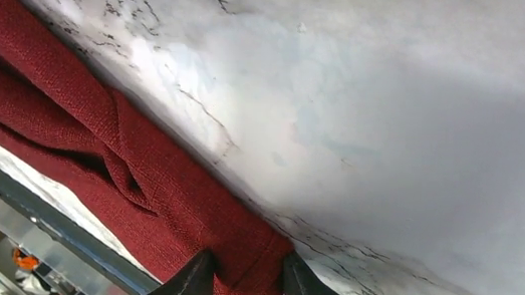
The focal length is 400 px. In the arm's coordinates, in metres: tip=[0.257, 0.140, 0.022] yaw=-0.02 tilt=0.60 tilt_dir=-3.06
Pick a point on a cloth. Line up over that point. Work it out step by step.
Cloth: at (12, 79)
Going straight down, the gripper lands at: (247, 258)
Offset right in the picture: about -0.108 m
Offset up in the picture: about 0.040 m
Picture right, in the arm's axes = (cos(yaw), sin(yaw)) = (cos(-0.02), sin(-0.02)) = (1.000, -0.020)
Picture up, in the arm's axes = (-sin(yaw), cos(yaw)) = (0.020, 1.000)
Move = offset right * picture right + offset up * picture up = -0.108 * (1.000, -0.020) + 0.040 * (0.020, 1.000) = (-0.107, 0.042) m
Goal = tip + move = (0.257, 0.140) + (-0.107, 0.042) = (0.150, 0.182) m
Length of the move = sqrt((-0.107)^2 + 0.042^2) = 0.115 m
Lined up before moving (within 0.02 m)? 0.115 >= 0.02, so no
